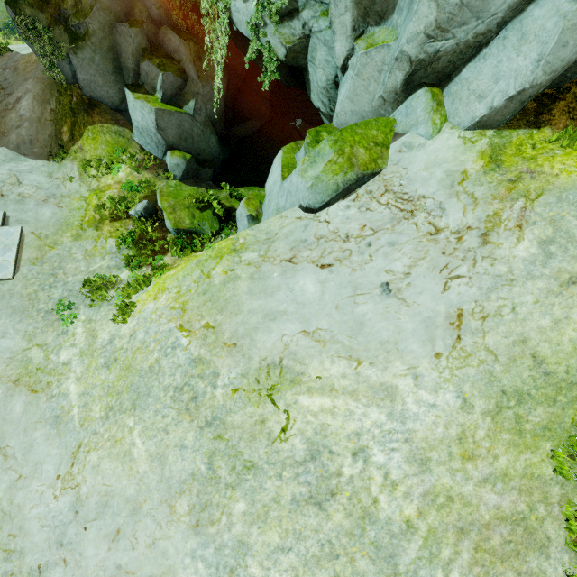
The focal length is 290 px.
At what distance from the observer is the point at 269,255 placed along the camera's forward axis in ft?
22.7

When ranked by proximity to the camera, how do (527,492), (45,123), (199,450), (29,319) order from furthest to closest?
(45,123)
(29,319)
(199,450)
(527,492)

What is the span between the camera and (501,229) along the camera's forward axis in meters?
5.33

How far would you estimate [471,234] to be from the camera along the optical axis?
5488 mm

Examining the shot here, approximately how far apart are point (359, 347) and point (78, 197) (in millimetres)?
13522

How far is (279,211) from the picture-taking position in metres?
8.40

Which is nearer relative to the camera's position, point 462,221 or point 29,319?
point 462,221

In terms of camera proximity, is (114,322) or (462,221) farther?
(114,322)

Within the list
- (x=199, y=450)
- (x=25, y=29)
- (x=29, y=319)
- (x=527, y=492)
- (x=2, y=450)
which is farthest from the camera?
(x=25, y=29)

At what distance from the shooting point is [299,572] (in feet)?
16.5

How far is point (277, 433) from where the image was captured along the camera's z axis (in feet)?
18.4

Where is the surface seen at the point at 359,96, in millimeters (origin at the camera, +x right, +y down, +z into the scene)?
(1727, -4674, 7039)

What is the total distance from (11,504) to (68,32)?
1588 centimetres

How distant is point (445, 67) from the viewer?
5.86 metres

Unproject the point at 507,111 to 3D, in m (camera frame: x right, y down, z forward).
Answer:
(4.19, -3.39, 5.53)

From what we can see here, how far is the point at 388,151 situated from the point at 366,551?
7.89 meters

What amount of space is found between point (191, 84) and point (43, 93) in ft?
22.8

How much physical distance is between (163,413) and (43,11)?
1542cm

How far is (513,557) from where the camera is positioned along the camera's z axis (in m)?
4.69

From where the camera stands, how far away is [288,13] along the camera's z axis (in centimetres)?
713

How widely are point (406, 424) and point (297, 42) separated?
917cm

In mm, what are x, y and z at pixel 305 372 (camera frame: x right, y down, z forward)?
(330, 1668, 5707)

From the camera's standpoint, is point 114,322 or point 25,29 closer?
point 114,322
